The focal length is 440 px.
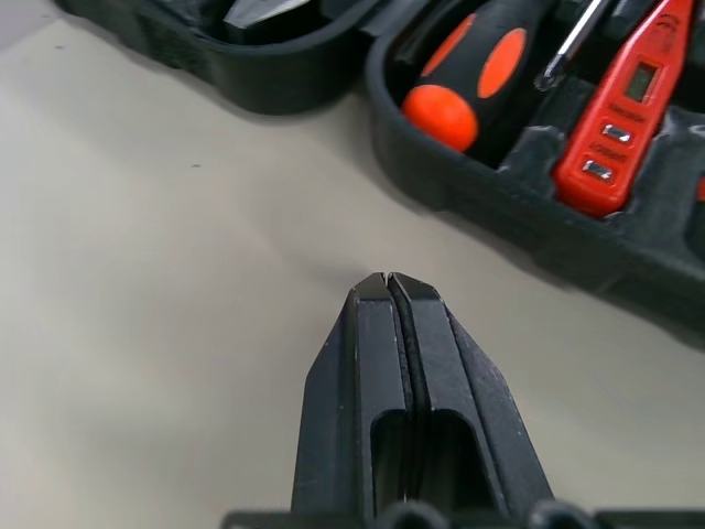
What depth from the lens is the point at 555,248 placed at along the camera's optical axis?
103mm

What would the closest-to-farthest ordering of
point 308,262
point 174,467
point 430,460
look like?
point 430,460
point 174,467
point 308,262

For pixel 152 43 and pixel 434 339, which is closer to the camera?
pixel 434 339

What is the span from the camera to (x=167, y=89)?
5.68 inches

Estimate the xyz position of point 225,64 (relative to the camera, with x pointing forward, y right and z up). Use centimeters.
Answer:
(12.2, -3.5, 5.8)

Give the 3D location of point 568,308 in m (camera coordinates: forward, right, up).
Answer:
(0.109, 0.056, -0.010)

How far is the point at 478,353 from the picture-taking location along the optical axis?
0.070 m

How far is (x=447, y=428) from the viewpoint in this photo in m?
0.060

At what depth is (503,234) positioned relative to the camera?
4.33 inches

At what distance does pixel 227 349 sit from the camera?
0.350 feet

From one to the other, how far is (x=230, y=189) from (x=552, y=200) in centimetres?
8.6

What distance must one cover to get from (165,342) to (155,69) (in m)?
0.098

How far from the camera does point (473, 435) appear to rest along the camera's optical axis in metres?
0.058

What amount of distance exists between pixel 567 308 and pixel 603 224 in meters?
0.024

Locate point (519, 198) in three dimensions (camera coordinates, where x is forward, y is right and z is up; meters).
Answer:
(0.098, 0.038, 0.016)

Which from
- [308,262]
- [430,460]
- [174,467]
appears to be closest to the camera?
[430,460]

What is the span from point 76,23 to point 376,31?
4.69 inches

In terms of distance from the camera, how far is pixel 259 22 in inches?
4.96

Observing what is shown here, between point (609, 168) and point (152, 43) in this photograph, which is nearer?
point (609, 168)

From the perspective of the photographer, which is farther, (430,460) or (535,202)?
(535,202)

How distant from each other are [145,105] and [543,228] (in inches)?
5.01

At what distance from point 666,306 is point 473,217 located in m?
0.050

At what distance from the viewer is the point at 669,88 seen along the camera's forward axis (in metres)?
0.118
